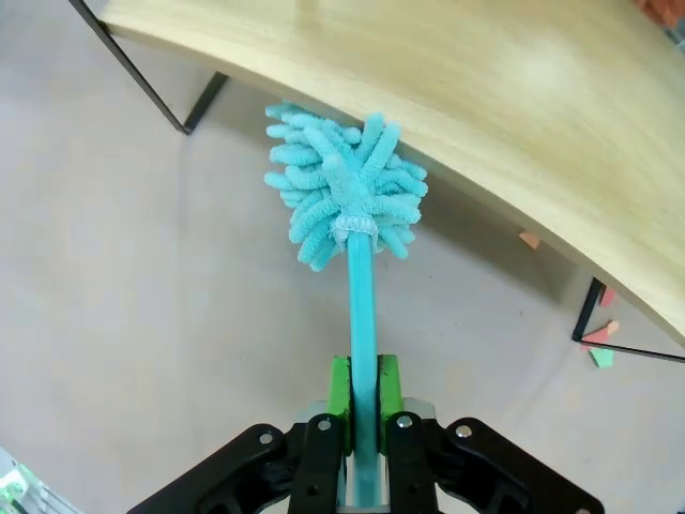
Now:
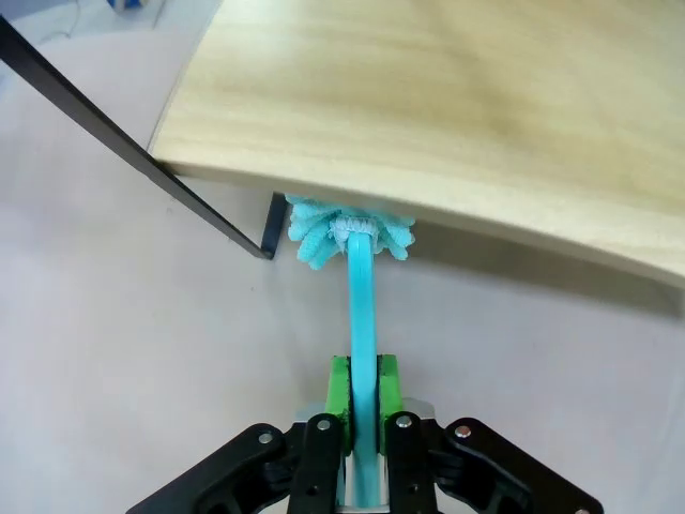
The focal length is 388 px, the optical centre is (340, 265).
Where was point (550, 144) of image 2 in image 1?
[342, 42]
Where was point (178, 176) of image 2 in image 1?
[113, 35]
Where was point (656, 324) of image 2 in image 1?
[525, 298]
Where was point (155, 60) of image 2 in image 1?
out of view
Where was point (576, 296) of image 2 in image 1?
[441, 238]
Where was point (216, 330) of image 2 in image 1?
[131, 180]
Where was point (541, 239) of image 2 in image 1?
[305, 100]
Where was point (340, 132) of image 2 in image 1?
[200, 16]
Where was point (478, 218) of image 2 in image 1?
[260, 76]
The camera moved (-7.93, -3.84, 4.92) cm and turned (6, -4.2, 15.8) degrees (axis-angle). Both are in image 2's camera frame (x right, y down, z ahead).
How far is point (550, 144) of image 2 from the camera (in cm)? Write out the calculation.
In image 1: (342, 42)
Lens distortion: too large to triangulate
Depth ~ 10.7 cm
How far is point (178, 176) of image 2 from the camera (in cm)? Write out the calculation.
In image 1: (113, 35)
Lens distortion: too large to triangulate
Depth ~ 11.8 cm
